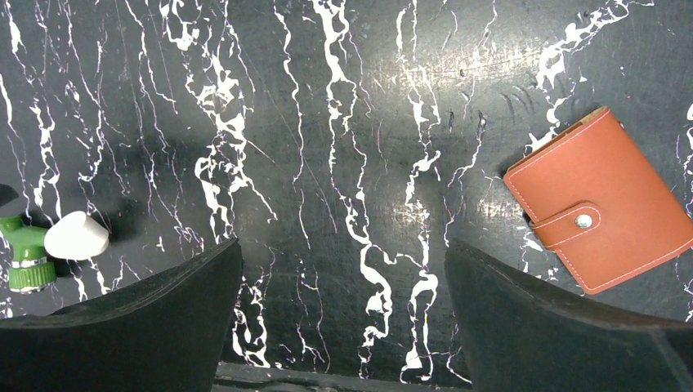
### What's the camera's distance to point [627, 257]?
233 millimeters

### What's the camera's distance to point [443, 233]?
281 millimeters

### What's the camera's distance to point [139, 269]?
371 millimeters

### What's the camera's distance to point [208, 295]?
112 millimeters

